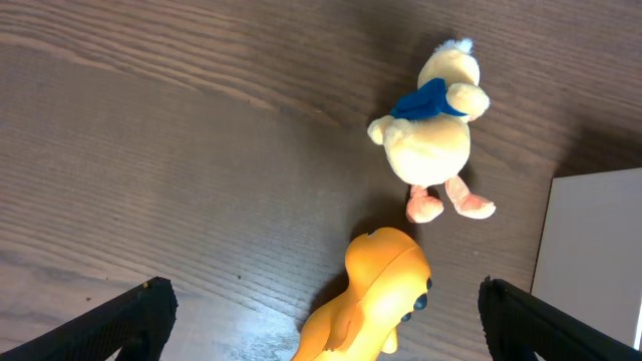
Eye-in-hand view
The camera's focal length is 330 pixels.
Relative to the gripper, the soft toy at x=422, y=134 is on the right.
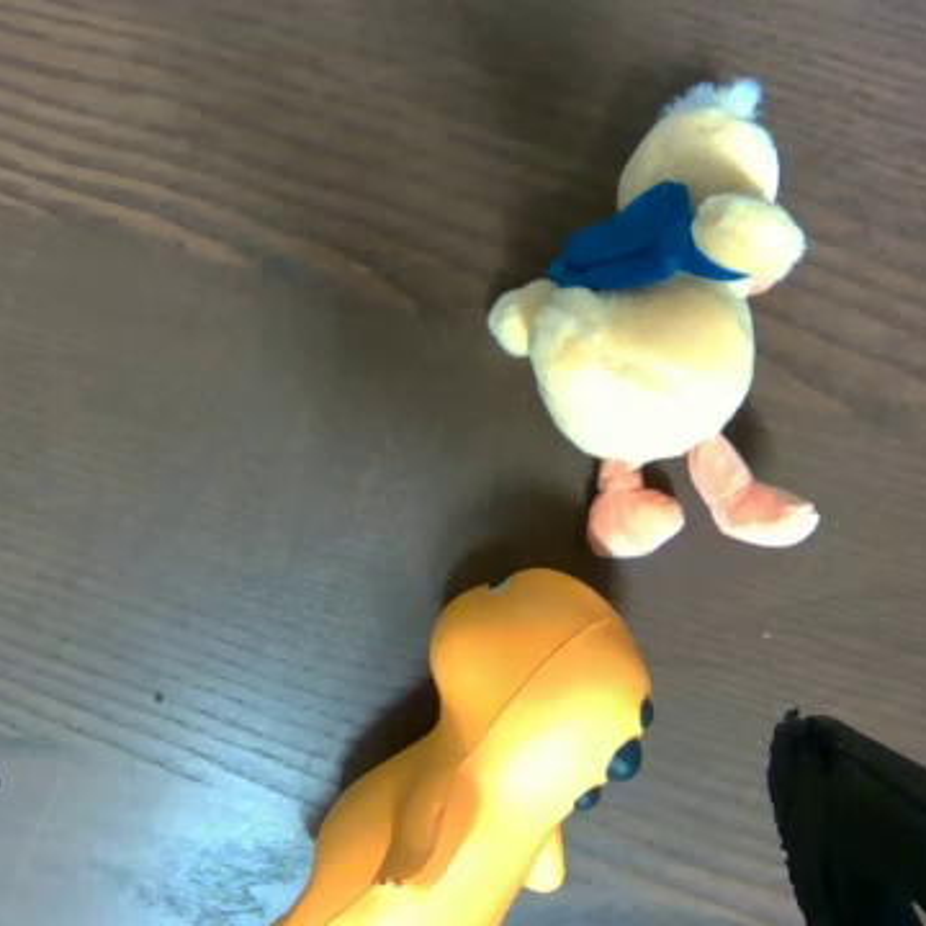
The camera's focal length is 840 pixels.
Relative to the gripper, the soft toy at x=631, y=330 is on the right.
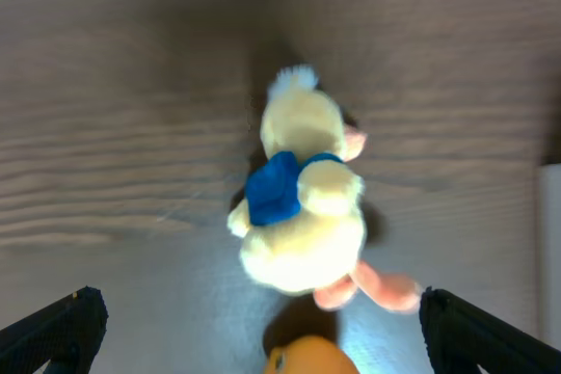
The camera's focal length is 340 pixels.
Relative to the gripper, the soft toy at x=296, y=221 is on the right.
